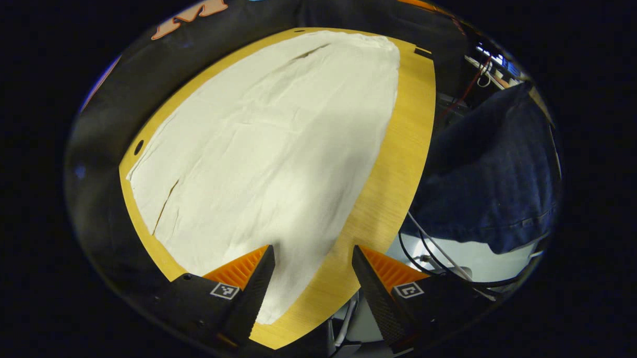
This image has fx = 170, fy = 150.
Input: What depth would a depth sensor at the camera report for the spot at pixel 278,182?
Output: The depth is 7.9 in.
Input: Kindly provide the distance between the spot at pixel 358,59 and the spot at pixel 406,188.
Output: 13.8 in
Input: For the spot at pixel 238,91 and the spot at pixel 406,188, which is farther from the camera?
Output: My answer is the spot at pixel 238,91.
